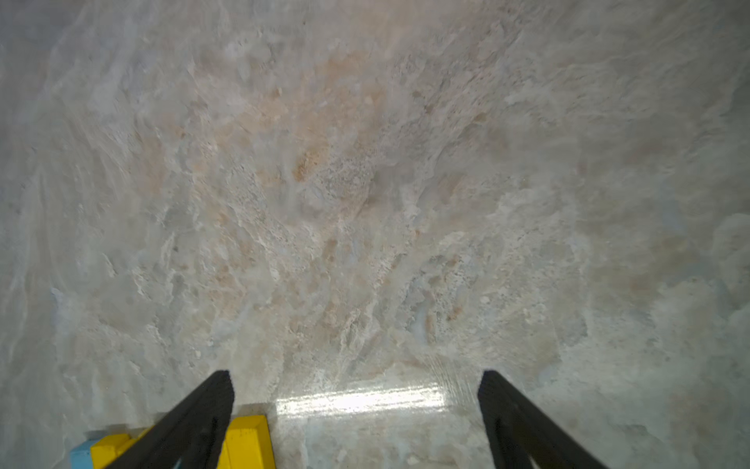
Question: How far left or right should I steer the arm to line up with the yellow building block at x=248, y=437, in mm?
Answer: left by 86 mm

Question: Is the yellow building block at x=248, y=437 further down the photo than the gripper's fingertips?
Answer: yes

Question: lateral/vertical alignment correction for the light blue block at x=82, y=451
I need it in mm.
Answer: left by 255 mm; down by 185 mm

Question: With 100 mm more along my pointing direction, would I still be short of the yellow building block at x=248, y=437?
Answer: no

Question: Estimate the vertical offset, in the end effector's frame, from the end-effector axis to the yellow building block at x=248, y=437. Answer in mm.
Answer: down by 133 mm

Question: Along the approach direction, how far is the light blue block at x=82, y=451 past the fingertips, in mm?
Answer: 67 mm

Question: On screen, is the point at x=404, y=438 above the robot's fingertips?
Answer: no

